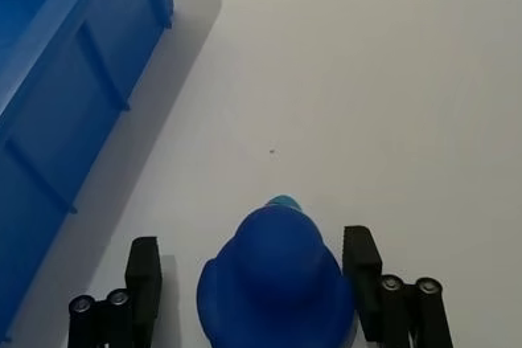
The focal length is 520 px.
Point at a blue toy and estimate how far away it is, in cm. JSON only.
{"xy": [276, 295], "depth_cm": 13.9}
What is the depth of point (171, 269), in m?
0.181
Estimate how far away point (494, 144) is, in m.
0.201
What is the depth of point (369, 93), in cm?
21.8
